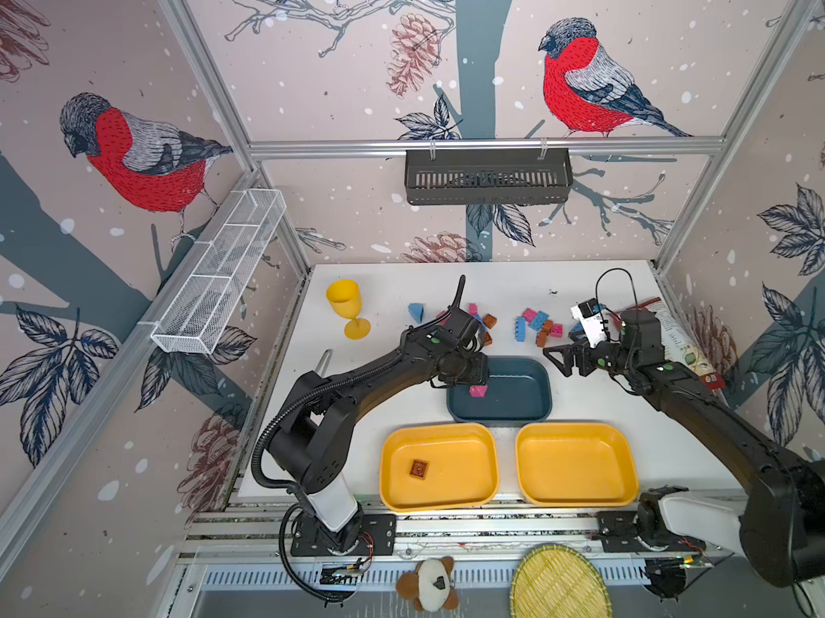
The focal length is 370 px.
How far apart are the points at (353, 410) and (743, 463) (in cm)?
48.4
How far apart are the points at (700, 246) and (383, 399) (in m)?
1.022
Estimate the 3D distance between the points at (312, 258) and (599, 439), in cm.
103.1
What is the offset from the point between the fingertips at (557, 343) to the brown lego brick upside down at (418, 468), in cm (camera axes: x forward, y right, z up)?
-3.2, -30.9, -26.9
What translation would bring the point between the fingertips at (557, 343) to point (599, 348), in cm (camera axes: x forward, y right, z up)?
-10.2, 5.9, 0.2
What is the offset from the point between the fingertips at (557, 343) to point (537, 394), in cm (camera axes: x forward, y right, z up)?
8.9, -2.7, -13.8
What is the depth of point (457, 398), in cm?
93.3
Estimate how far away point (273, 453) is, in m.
0.478
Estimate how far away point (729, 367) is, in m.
0.964
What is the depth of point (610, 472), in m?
0.819
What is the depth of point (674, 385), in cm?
58.4
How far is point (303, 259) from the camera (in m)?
1.255
